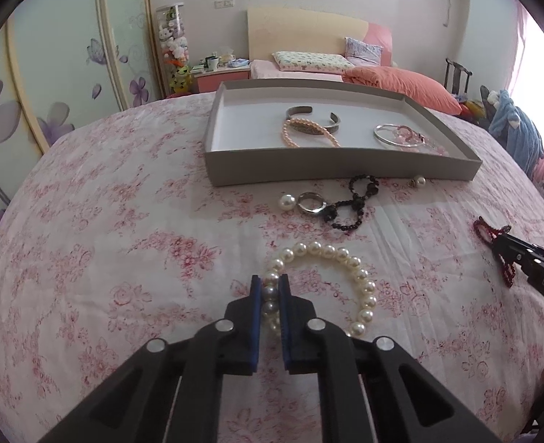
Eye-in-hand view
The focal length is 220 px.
Depth order question: does the pink floral bedspread @ <125, 263> come after the small pearl earring @ <419, 181> going away from the camera? (Y/N) N.
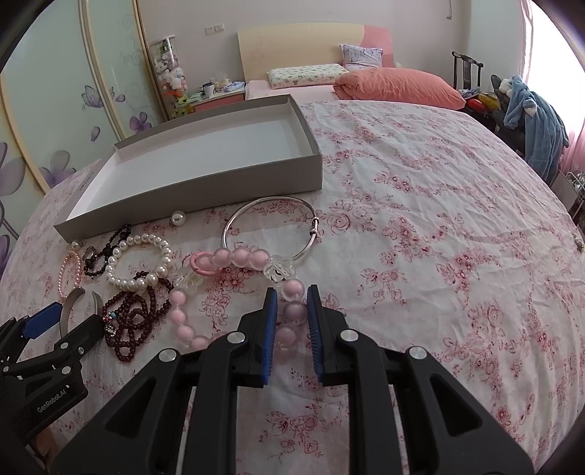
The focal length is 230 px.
Depth order question: does the pink floral sheet @ <439, 238> come after point <275, 355> going away from the camera? (Y/N) Y.
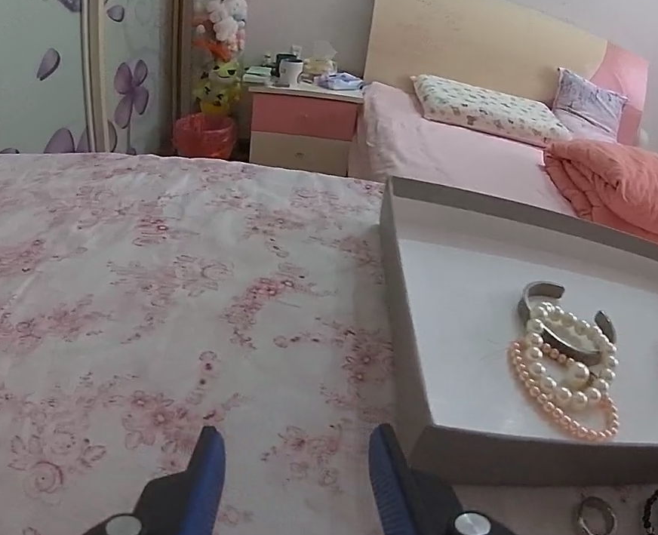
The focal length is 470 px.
Depth order question: does the bedspread @ <12, 316> come after point <90, 55> going away from the camera? (Y/N) N.
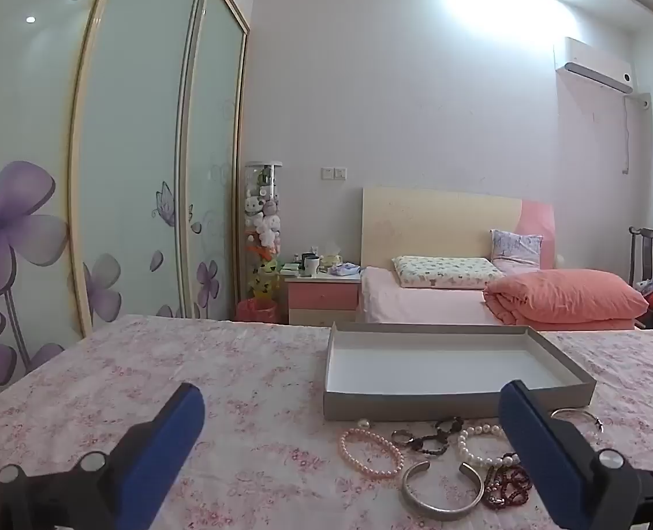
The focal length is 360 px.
Depth order question: does point <633, 157> come after point <156, 94> going away from the camera? (Y/N) Y.
